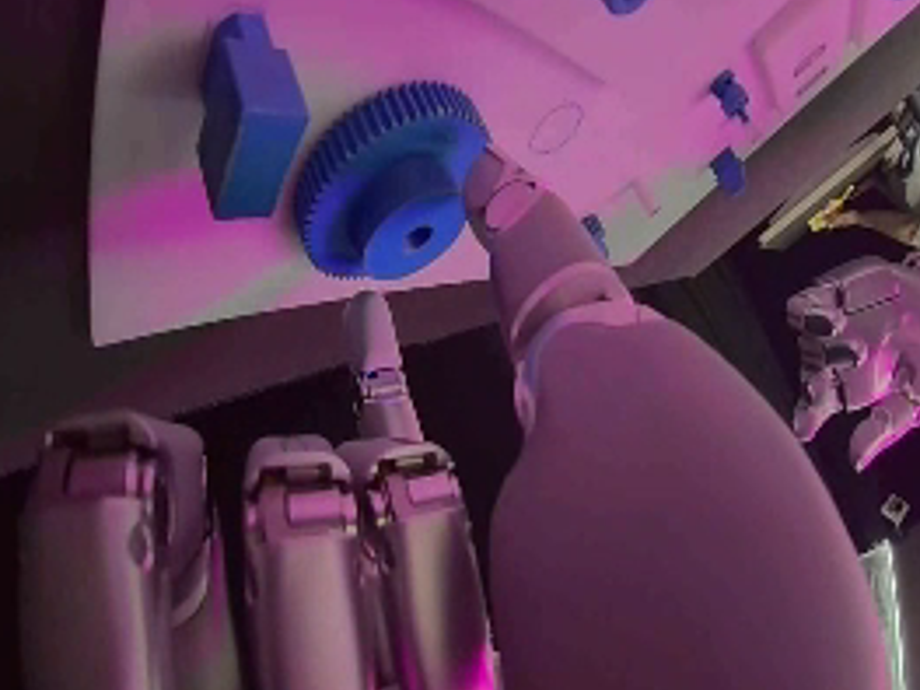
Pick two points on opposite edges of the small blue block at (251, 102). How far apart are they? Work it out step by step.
Physical size ≈ 3.2 cm
Opposite edges: (251, 12), (251, 218)
Size in the image = 218 − 12 = 206 px
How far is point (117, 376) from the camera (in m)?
0.132
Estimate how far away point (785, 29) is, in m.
0.164
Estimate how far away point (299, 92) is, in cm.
6.9
